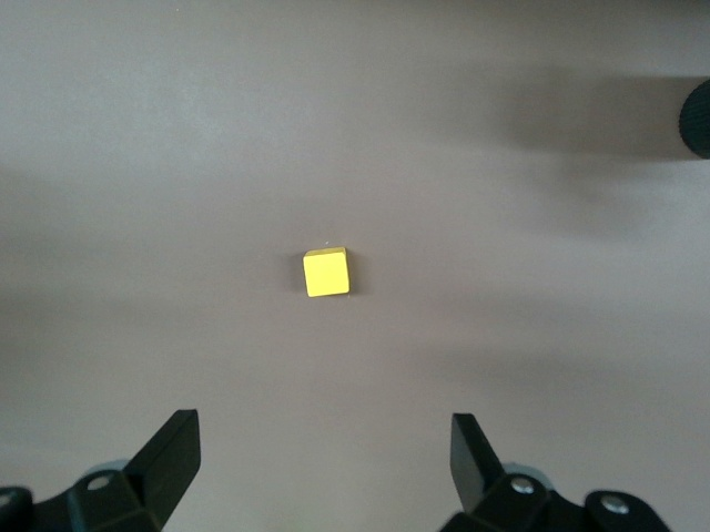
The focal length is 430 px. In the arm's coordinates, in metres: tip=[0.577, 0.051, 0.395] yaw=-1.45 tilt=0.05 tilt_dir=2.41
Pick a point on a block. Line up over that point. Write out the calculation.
Block: pixel (327, 274)
Where the gripper would land: (358, 267)
Gap right in the picture ≈ -0.035 m
Gap up in the picture ≈ -0.001 m
Picture right, in the arm's axes = (cos(yaw), sin(yaw)) = (cos(-1.45), sin(-1.45)) = (0.121, -0.993)
Picture up, in the arm's axes = (-sin(yaw), cos(yaw)) = (0.993, 0.121)
Move = gap right × picture right + gap up × picture up = -0.035 × (0.121, -0.993) + (-0.001) × (0.993, 0.121) = (-0.005, 0.035) m
Goal = tip + move = (0.577, 0.051) + (-0.005, 0.035) = (0.572, 0.086) m
Distance to move = √((-0.005)² + 0.035²) = 0.035 m
Lined up before moving (within 0.02 m)? 0.035 ≥ 0.02, so no
